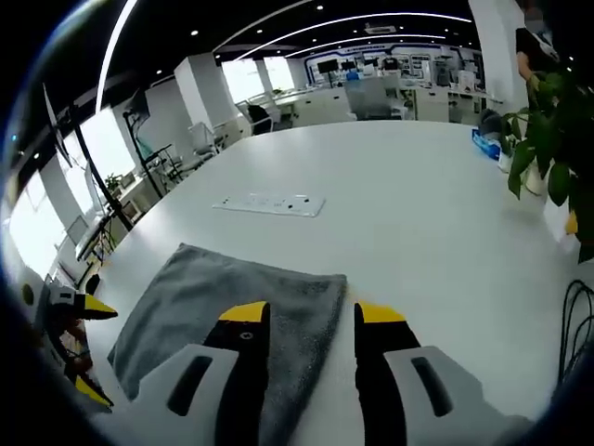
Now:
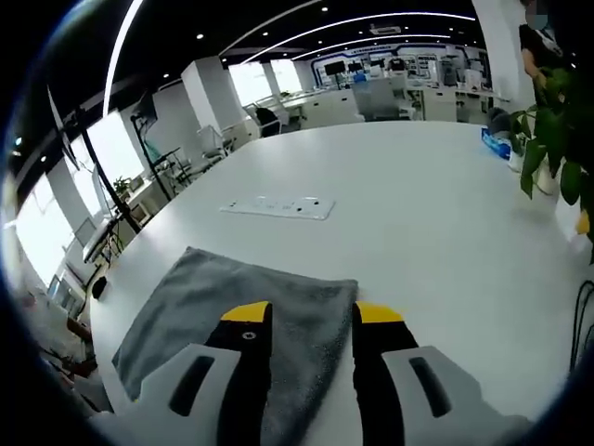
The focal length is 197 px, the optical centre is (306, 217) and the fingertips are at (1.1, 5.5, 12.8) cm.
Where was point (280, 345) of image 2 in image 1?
[273, 338]
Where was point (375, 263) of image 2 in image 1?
[363, 259]
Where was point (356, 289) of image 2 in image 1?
[345, 284]
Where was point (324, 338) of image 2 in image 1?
[314, 330]
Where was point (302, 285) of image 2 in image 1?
[292, 280]
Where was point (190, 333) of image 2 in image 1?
[185, 328]
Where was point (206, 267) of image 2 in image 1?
[198, 263]
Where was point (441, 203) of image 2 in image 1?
[431, 202]
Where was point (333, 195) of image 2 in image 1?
[324, 193]
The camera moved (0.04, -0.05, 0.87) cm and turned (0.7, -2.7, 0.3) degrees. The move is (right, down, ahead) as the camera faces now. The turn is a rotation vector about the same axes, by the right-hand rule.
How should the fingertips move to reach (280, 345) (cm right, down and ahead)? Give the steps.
In image 1: (273, 338)
Lens distortion: too large to triangulate
Depth: about 17.6 cm
Right of the camera: about -2.8 cm
Down from the camera: about 13.7 cm
Offset = (right, down, depth) - fingertips = (-2.8, 13.7, 17.6) - (1.1, 5.5, 12.8) = (-3.9, 8.2, 4.8) cm
Is that point where the fingertips would close? no
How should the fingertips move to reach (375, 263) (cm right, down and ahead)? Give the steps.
In image 1: (363, 259)
Lens distortion: small
With the camera's turn undone = (363, 259) rotated by (-0.7, 2.7, -0.3) degrees = (374, 262)
Shift in x = 374 - 375 = -1 px, too small to triangulate
Depth: about 22.8 cm
Right of the camera: about 8.5 cm
Down from the camera: about 5.7 cm
Offset = (right, down, depth) - fingertips = (8.5, 5.7, 22.8) - (1.1, 5.5, 12.8) = (7.4, 0.2, 10.0) cm
Is that point where the fingertips would close? no
